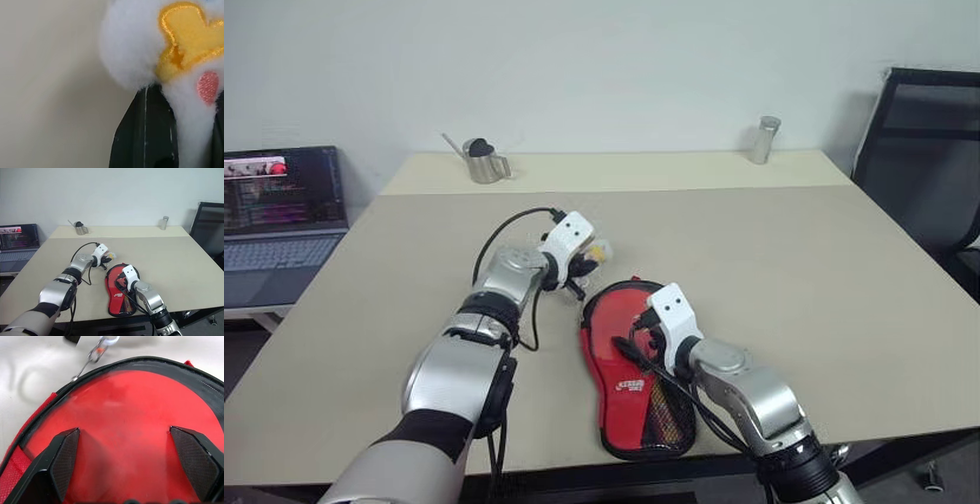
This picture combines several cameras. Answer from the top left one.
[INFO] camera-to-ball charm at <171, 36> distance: 7 cm
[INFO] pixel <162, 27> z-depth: 7 cm
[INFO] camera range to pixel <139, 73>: 8 cm
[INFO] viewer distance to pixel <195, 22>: 7 cm
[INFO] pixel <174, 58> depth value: 7 cm
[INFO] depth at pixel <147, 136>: 6 cm
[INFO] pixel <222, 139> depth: 6 cm
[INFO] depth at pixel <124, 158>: 6 cm
